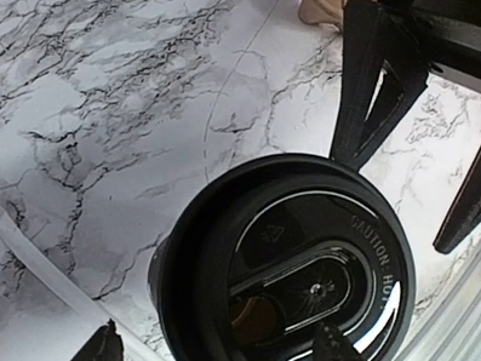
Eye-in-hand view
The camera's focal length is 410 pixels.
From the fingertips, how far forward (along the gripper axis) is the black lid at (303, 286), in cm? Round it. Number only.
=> 2
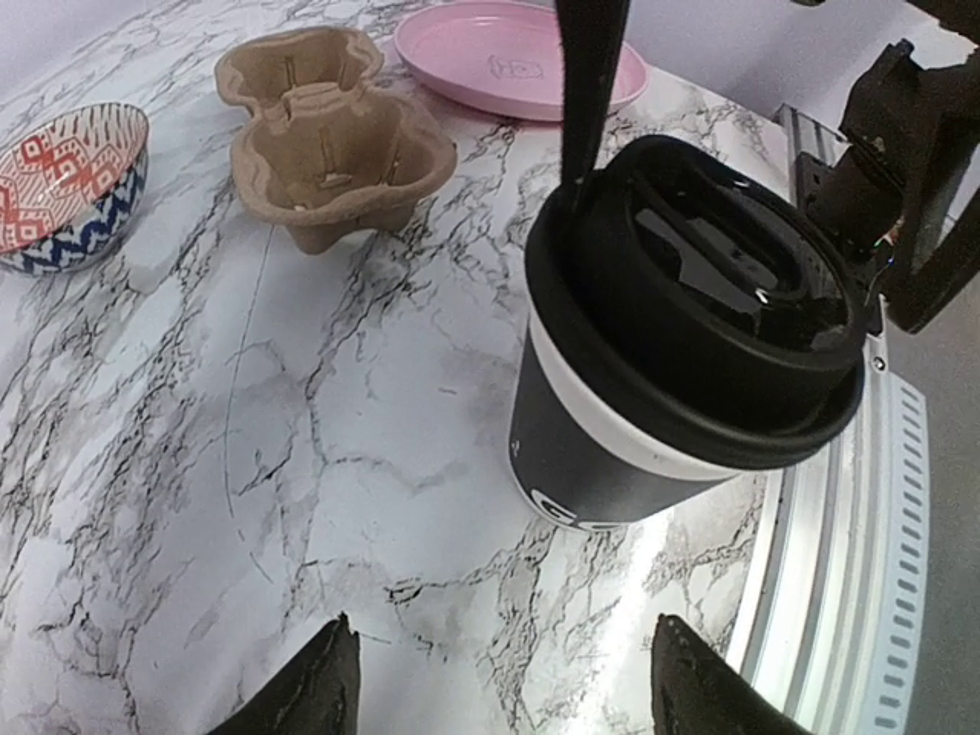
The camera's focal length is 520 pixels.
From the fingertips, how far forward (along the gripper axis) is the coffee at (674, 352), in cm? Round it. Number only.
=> 2
